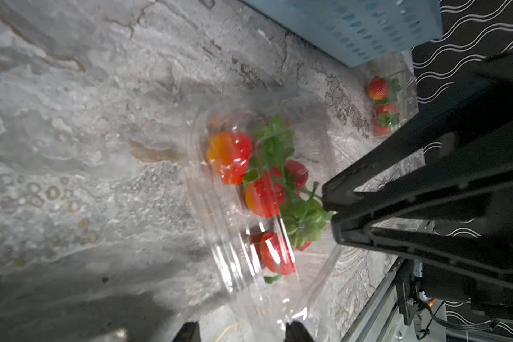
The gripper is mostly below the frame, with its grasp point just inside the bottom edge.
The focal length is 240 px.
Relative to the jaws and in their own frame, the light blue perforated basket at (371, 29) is 0.103 m to the right, 0.118 m up and 0.175 m forward.
